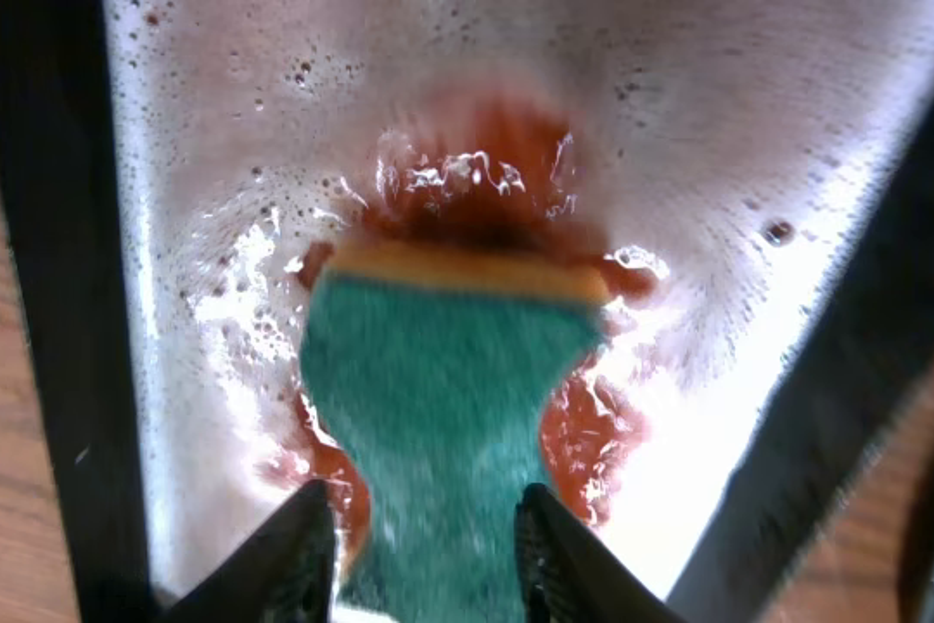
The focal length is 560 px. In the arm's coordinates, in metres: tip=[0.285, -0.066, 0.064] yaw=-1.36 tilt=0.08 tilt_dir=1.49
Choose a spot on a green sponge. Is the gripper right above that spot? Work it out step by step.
Green sponge: pixel (448, 334)
Where the gripper would land: (435, 390)
Error right in the picture ≈ 0.003 m
Error up in the picture ≈ 0.015 m
Picture right, in the arm's axes = (cos(yaw), sin(yaw)) = (cos(-1.36), sin(-1.36)) = (0.209, -0.978)
Picture up, in the arm's axes = (-sin(yaw), cos(yaw)) = (0.978, 0.209)
Move = error right × picture right + error up × picture up = 0.003 × (0.209, -0.978) + 0.015 × (0.978, 0.209) = (0.015, 0.000) m
Target = tip + move = (0.285, -0.066) + (0.015, 0.000) = (0.300, -0.066) m
Length of the move = √(0.015² + 0.000²) = 0.015 m
Lined up (within 0.02 m)? 0.015 < 0.02, so yes
